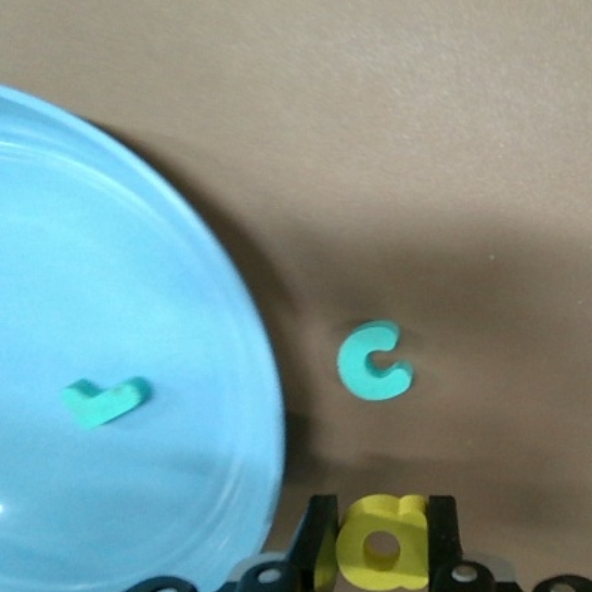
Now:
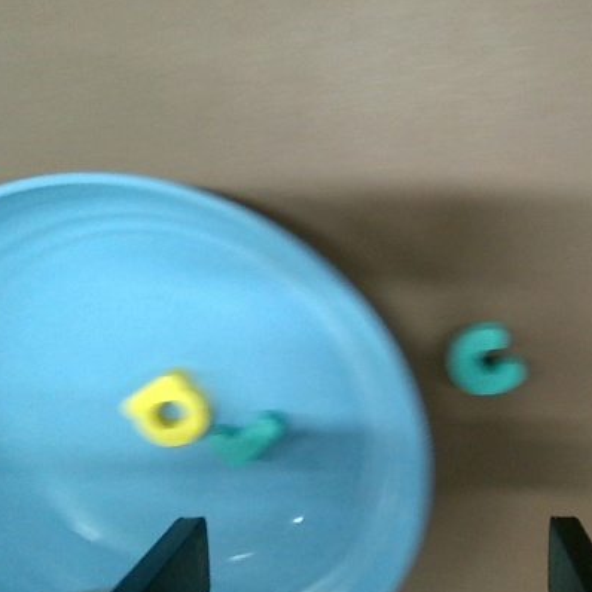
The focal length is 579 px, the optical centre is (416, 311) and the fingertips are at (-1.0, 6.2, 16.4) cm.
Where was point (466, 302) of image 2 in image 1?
[370, 295]
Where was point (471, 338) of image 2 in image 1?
[364, 335]
